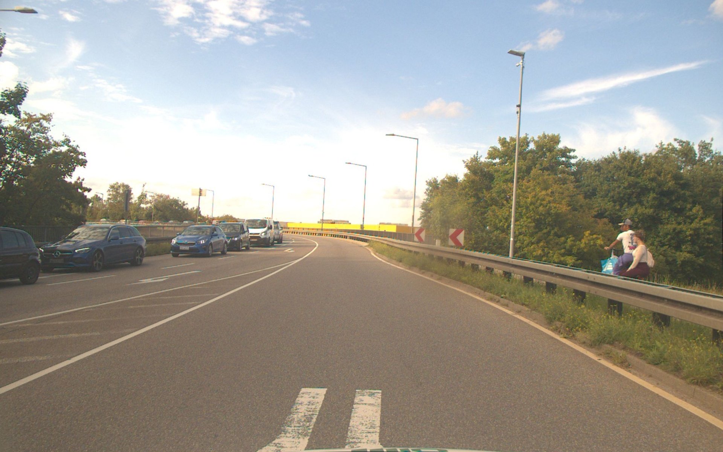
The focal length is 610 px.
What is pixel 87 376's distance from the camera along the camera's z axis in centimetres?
603

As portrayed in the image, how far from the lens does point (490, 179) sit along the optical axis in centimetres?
4699

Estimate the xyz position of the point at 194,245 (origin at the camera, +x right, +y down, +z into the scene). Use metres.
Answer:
(-7.96, 1.03, 27.90)

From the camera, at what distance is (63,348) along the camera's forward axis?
735cm

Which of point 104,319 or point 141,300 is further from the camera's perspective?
point 141,300

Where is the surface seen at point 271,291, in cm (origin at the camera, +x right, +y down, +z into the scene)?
(-218, 150, 1381)

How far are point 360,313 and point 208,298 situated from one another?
3.65m

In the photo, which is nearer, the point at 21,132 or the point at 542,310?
the point at 542,310

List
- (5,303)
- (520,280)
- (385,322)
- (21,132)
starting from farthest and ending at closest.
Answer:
(21,132), (520,280), (5,303), (385,322)

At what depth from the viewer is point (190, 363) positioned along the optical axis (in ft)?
21.9

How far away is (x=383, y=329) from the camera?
904 cm

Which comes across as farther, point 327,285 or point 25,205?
point 25,205

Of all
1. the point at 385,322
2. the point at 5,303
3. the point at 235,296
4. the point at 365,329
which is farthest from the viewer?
the point at 235,296

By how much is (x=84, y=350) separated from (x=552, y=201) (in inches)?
1275

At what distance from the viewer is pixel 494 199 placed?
43.2m

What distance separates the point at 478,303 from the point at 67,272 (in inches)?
526

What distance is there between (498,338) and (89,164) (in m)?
24.7

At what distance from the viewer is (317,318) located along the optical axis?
32.9 feet

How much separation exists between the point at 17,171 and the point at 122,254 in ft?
30.5

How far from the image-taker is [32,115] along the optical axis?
95.1ft

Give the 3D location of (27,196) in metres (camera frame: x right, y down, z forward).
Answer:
(-17.99, -1.32, 32.20)

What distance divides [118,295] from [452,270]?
29.0ft

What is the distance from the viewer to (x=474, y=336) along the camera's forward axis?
8.53 m
